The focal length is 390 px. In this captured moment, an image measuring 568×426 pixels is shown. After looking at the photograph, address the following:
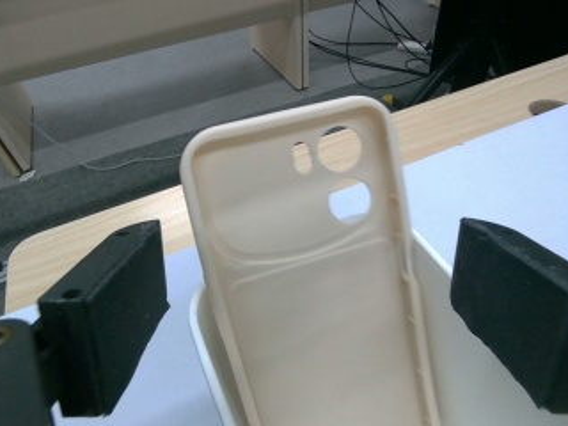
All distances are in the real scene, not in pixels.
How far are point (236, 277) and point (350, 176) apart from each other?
0.060 m

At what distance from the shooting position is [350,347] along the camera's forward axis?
0.169 m

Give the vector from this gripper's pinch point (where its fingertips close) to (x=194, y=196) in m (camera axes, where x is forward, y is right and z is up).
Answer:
(0.021, -0.039, 0.014)

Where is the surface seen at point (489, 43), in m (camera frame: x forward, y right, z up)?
(1.320, 0.702, 0.580)

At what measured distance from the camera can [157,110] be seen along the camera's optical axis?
180.1cm

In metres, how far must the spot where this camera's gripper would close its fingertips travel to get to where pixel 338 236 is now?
0.048

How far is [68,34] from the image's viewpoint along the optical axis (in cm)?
128.4

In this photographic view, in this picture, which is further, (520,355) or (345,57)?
(345,57)

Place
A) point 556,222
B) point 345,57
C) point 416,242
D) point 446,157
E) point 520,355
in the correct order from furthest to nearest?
1. point 345,57
2. point 446,157
3. point 556,222
4. point 416,242
5. point 520,355

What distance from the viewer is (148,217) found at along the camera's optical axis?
1.155 feet

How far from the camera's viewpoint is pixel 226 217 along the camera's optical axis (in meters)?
0.145

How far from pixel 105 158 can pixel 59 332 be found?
5.468ft

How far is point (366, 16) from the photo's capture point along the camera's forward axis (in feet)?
6.797

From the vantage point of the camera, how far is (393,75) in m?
1.828

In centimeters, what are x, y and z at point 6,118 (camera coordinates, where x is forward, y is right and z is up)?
(144.9, -106.5, 36.4)

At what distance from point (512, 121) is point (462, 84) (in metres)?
1.186

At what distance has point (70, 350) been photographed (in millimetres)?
65

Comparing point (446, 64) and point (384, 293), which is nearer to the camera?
point (384, 293)

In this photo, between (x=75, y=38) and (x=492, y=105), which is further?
(x=75, y=38)

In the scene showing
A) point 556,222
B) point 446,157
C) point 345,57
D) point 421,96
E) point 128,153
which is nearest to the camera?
point 556,222

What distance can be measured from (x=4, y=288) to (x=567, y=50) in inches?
71.59

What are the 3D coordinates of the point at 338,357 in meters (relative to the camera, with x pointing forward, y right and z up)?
(0.168, 0.024, -0.063)

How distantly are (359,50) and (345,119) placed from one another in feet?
6.799

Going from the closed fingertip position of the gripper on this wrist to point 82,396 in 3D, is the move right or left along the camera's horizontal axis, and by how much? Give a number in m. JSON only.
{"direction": "left", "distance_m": 0.043}

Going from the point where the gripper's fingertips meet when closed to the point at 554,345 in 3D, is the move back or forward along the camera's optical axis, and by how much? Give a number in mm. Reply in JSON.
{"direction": "back", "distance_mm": 45}

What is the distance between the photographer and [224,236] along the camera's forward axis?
0.479 ft
